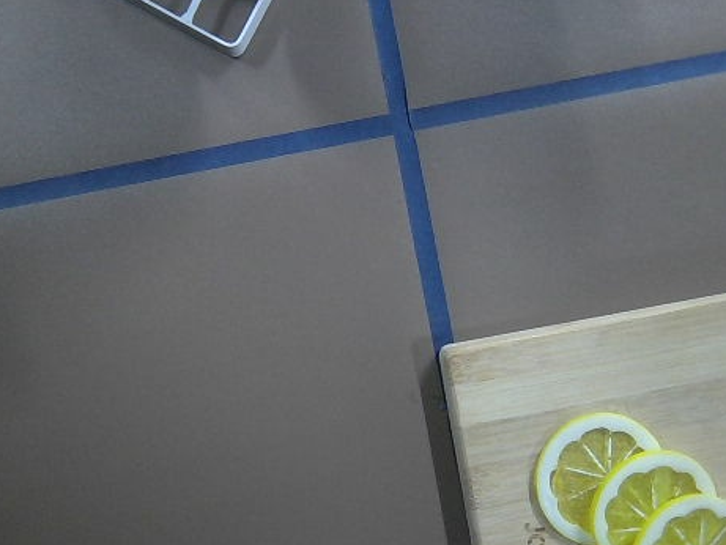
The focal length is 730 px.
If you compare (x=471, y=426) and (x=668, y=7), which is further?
(x=668, y=7)

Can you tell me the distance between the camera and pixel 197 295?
0.338m

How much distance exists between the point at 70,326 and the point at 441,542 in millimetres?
200

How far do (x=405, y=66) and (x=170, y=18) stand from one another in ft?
0.357

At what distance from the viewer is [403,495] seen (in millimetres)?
338

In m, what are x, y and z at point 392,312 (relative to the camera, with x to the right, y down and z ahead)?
(0.014, 0.019, 0.341)

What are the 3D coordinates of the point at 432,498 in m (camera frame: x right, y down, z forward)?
(0.032, 0.106, 0.338)

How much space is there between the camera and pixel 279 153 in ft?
1.123

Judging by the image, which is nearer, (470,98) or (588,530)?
(588,530)

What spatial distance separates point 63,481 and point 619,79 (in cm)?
31.9

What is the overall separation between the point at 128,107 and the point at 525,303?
205 millimetres

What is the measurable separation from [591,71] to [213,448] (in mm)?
249

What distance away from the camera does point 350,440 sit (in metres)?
0.338

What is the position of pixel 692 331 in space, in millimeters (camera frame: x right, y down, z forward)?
(149, 27, 334)

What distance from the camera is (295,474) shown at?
0.336 m

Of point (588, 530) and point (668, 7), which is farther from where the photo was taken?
point (668, 7)

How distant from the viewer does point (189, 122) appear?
341 millimetres

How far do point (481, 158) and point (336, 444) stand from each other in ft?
0.491

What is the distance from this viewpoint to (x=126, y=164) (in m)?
0.339

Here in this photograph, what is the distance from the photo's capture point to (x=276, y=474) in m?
0.336

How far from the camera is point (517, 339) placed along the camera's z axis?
332 millimetres
